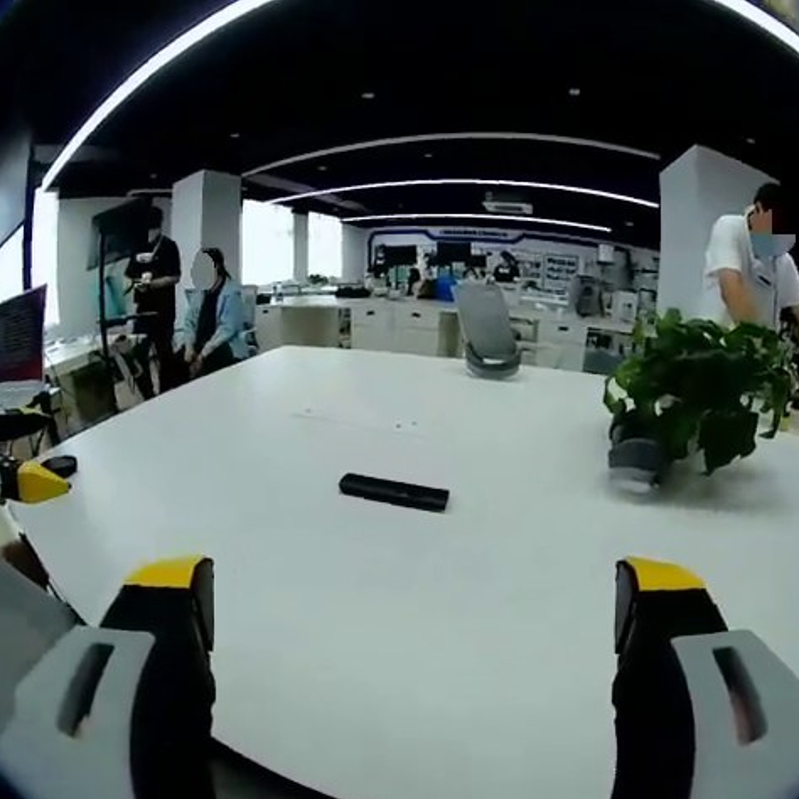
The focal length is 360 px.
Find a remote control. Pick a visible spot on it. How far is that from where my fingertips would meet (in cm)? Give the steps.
Where the fingertips would meet: at (445, 548), depth: about 12.8 cm
Remote control: at (395, 491), depth: about 46.7 cm
Forward = object depth - fingertip depth = 46.7 - 12.8 = 33.9 cm
Right of the fingertips: about -3.9 cm
Down from the fingertips: about 6.3 cm
Distance = sqrt(forward^2 + right^2 + down^2) = sqrt(33.9^2 + (-3.9)^2 + 6.3^2) = 34.7 cm
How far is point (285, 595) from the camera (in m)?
0.30
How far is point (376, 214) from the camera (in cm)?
494.6
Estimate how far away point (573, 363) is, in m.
2.49
